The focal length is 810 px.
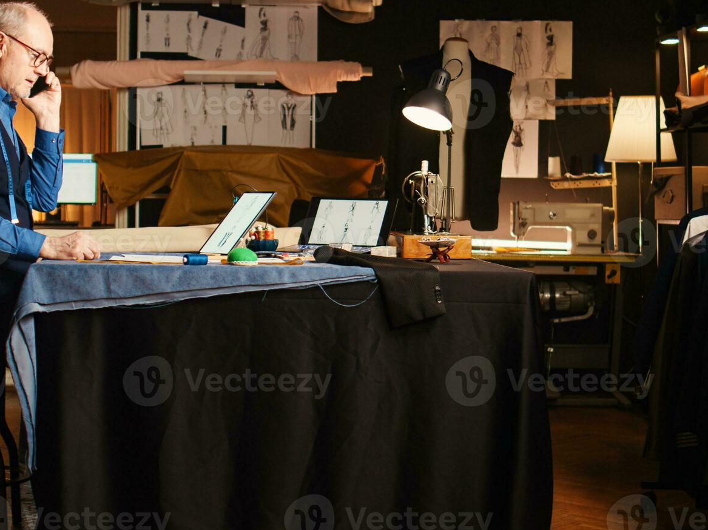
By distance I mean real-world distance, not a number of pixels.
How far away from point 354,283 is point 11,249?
0.95 meters

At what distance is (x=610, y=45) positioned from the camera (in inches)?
221

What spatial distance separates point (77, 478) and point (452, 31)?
4204 millimetres

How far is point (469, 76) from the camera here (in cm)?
496

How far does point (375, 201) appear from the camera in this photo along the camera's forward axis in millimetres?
3163

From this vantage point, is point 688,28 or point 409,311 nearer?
point 409,311

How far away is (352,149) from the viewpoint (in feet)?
18.1

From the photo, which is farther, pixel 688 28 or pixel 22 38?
pixel 688 28

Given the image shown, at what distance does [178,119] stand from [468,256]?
3.08 meters

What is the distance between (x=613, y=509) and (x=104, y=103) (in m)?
7.20

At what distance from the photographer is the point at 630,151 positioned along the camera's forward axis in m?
5.09

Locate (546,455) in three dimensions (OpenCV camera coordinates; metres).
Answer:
(0.54, 0.53, 2.30)

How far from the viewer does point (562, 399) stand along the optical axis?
5045mm

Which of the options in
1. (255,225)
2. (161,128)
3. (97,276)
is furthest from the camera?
(161,128)

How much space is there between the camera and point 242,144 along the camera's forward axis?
5245 mm

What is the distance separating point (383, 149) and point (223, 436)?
351cm

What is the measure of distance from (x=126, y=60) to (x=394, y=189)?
6.48 ft

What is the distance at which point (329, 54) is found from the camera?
549cm

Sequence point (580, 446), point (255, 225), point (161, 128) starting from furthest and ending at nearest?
point (161, 128), point (580, 446), point (255, 225)

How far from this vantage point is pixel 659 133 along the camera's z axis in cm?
488

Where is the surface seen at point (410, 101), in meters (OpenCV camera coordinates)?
(0.22, -0.65, 3.24)

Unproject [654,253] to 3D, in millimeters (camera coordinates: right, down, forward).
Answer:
(1954, -76, 5409)

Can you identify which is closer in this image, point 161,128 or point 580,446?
point 580,446
